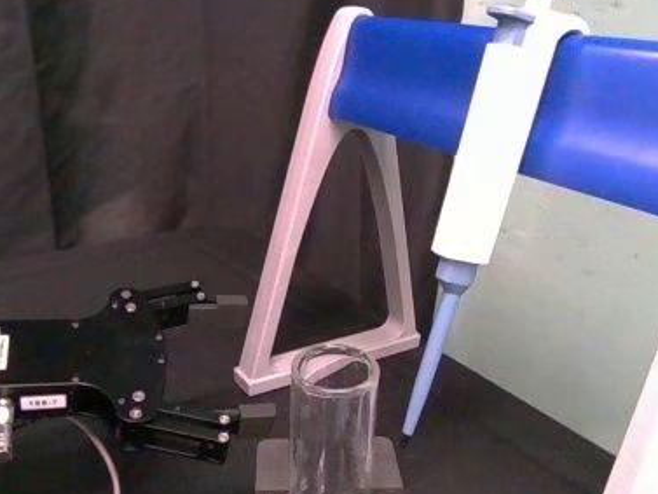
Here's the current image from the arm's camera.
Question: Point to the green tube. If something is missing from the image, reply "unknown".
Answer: unknown

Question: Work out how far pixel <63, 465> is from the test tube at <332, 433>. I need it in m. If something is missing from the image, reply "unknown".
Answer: 0.346 m.

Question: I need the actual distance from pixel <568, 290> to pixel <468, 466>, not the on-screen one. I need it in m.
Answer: 0.425 m.

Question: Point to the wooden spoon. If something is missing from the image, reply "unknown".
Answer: unknown

